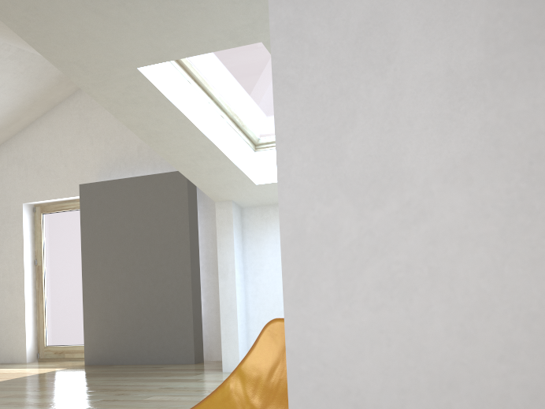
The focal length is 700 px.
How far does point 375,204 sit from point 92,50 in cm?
485

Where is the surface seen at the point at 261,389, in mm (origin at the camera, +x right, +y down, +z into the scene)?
(-29, 515, 1932)

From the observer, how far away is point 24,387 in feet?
22.5

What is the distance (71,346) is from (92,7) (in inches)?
233

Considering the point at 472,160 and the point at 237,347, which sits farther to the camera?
the point at 237,347

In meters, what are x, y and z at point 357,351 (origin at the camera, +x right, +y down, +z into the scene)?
(0.09, 0.15, 0.70)

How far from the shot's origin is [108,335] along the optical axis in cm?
863

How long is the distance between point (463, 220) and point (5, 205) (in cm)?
1013

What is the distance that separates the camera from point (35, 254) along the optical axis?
9.97 meters

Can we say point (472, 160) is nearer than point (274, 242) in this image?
Yes

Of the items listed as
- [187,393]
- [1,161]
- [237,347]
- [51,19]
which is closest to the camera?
[51,19]

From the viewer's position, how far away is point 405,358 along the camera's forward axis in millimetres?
676

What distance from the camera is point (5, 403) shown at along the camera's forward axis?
5.85 meters

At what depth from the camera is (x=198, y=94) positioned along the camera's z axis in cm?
603

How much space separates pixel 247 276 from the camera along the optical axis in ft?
23.5

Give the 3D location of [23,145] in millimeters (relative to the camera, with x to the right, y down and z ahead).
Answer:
(-3386, -797, 9973)

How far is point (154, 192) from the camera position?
8.47 metres

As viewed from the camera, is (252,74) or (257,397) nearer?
(257,397)

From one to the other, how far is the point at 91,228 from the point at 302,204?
845 centimetres

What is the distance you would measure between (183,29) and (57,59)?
1118mm

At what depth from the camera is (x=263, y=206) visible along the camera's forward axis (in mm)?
7159

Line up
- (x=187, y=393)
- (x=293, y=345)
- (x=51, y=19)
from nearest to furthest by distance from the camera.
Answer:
(x=293, y=345), (x=51, y=19), (x=187, y=393)

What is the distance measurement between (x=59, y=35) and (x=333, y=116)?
477 cm
